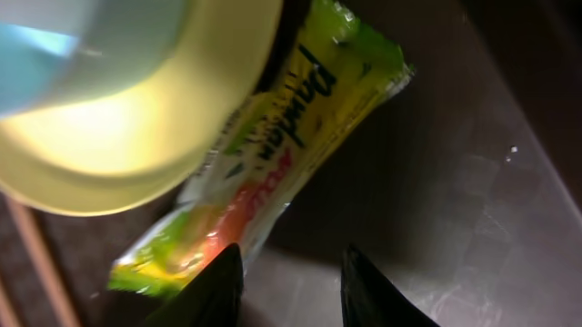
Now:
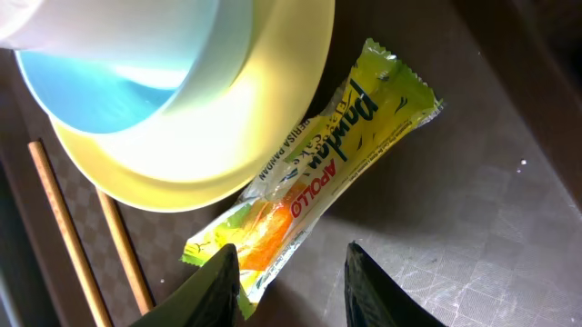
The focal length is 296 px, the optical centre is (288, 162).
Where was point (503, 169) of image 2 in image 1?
[490, 158]
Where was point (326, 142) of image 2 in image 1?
[277, 126]
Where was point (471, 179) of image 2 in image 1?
[453, 169]
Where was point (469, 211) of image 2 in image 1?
[451, 207]
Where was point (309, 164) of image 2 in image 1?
[260, 156]
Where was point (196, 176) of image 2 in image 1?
[127, 170]
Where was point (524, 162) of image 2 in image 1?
[514, 149]
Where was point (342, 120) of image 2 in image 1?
[295, 98]
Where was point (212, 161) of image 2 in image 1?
[145, 151]
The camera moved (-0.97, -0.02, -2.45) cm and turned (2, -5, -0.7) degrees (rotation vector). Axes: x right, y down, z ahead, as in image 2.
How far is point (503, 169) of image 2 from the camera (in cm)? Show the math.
Same point in image 1: (490, 158)
Lens distortion: small
Corrected for the turn = (490, 158) rotated by (-2, 5, 0.7) degrees = (530, 171)
Disparity in x = 530 − 503 = 27 px
Pixels from centre = 530 − 288 = 242 px
Depth = (focal length × move right − pixels from centre × move ahead) / disparity = (296 × (-0.97) − 242 × (-2.45)) / 27 = (-287.12 − (-592.9)) / 27 = 305.78 / 27 = 11.3 cm
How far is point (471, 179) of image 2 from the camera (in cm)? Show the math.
Same point in image 1: (453, 169)
Lens distortion: small
Corrected for the turn = (453, 169) rotated by (-2, 5, 0.7) degrees = (489, 182)
Disparity in x = 489 − 471 = 18 px
Pixels from centre = 489 − 288 = 201 px
Depth = (focal length × move right − pixels from centre × move ahead) / disparity = (296 × (-0.97) − 201 × (-2.45)) / 18 = (-287.12 − (-492.45)) / 18 = 205.33 / 18 = 11.4 cm
